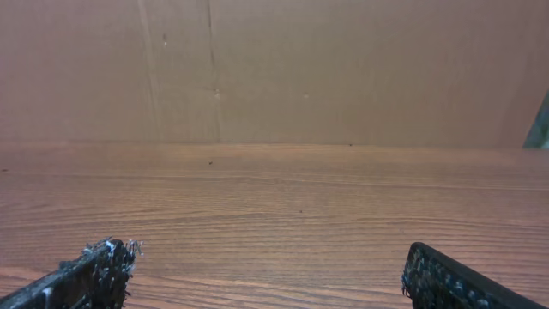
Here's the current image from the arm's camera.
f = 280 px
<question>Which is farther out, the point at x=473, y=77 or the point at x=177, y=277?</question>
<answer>the point at x=473, y=77</answer>
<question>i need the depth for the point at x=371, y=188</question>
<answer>about 18.2 inches</answer>
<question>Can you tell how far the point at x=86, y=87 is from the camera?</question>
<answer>about 24.6 inches</answer>
